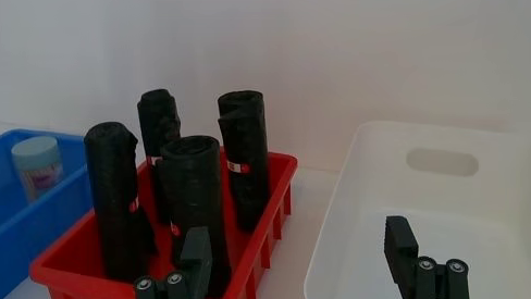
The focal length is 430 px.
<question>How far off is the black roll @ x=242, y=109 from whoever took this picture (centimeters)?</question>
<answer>42.7</answer>
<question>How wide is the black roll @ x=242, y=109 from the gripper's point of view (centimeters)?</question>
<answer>4.1</answer>
